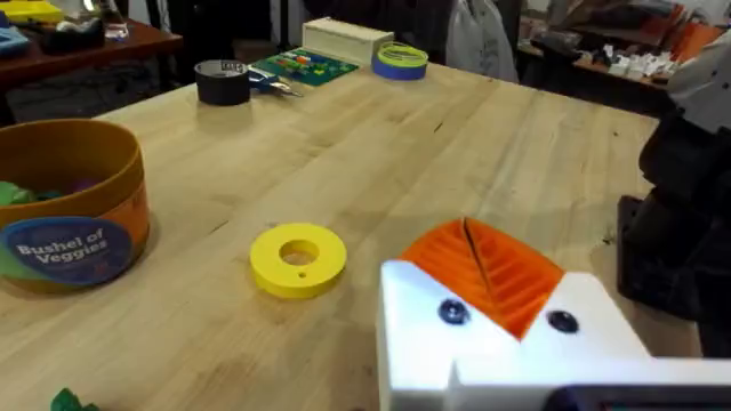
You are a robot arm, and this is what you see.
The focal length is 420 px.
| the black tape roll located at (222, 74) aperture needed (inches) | 3.1 |
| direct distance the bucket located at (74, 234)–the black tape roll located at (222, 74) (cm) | 42.6 |
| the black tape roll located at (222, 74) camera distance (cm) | 66.3 |
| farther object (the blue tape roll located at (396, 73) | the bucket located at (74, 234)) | blue tape roll |
